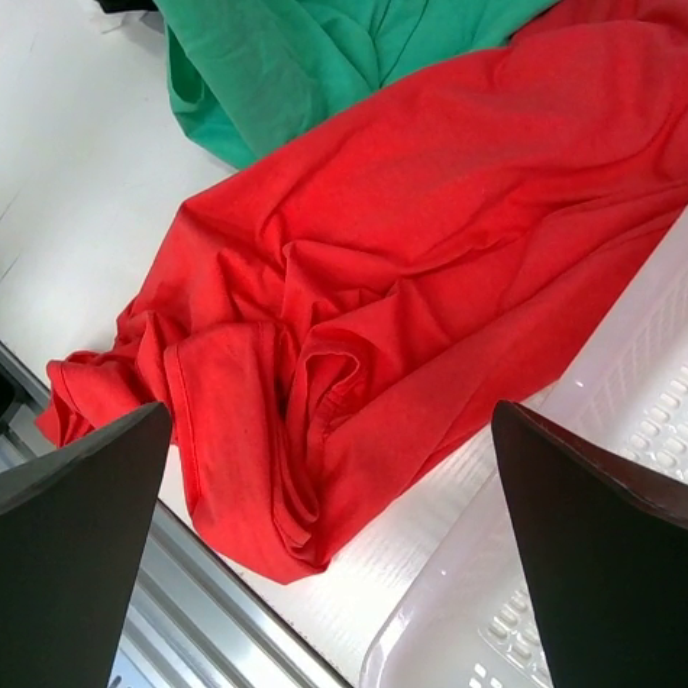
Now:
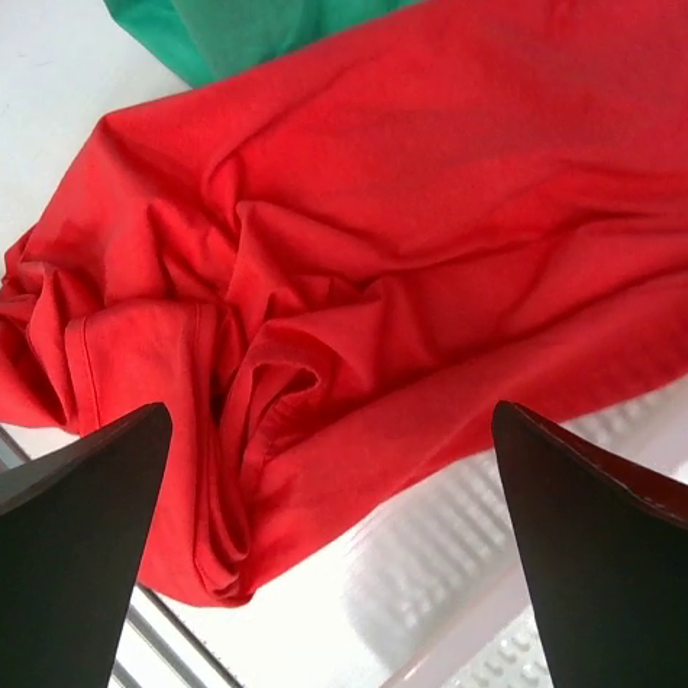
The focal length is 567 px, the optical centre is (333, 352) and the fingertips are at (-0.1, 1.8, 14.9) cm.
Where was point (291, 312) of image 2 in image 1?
[330, 316]
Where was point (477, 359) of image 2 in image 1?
[482, 329]
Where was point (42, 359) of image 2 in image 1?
[148, 380]
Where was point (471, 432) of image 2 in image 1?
[488, 387]
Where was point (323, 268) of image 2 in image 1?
[353, 283]
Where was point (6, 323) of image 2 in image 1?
[120, 362]
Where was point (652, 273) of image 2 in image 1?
[609, 236]
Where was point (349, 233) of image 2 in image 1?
[368, 253]
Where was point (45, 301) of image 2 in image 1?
[148, 335]
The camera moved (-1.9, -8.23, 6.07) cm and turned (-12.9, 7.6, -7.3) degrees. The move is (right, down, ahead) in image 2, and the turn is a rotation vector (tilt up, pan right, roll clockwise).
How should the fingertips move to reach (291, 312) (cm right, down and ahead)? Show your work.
Same point in image 1: (330, 316)
Lens distortion: small
Corrected for the turn = (330, 316) rotated by (12.9, -7.6, 7.3) degrees = (266, 178)
Parallax in y = 178 - 312 = -134 px
Pixels from centre = 178 - 352 = -174 px
Depth = (focal length * move down - pixels from centre * move ahead) / parallax = (567 * (-8.23) - (-174) * 6.07) / (-134) = (-4666.41 - (-1056.18)) / (-134) = -3610.23 / (-134) = 26.9 cm
Right of the camera = (x - centre x) * depth / focal length = (291 - 333) * 26.9 / 567 = -2.0 cm
Down from the camera = (y - centre y) * depth / focal length = (312 - 352) * 26.9 / 567 = -1.9 cm
From the fingertips = (right, down, depth) - fingertips = (-2.0, -1.9, 26.9) - (-0.1, 1.8, 14.9) = (-1.9, -3.7, 12.0) cm
Between the fingers? no
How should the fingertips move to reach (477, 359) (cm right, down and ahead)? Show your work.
Same point in image 1: (482, 329)
Lens distortion: small
Corrected for the turn = (482, 329) rotated by (12.9, -7.6, 7.3) degrees = (417, 215)
Parallax in y = 215 - 359 = -144 px
Pixels from centre = 215 - 352 = -137 px
Depth = (focal length * move down - pixels from centre * move ahead) / parallax = (567 * (-8.23) - (-137) * 6.07) / (-144) = (-4666.41 - (-831.59)) / (-144) = -3834.82 / (-144) = 26.6 cm
Right of the camera = (x - centre x) * depth / focal length = (477 - 333) * 26.6 / 567 = 6.8 cm
Down from the camera = (y - centre y) * depth / focal length = (359 - 352) * 26.6 / 567 = 0.3 cm
From the fingertips = (right, down, depth) - fingertips = (6.8, 0.3, 26.6) - (-0.1, 1.8, 14.9) = (6.9, -1.5, 11.7) cm
Between the fingers? no
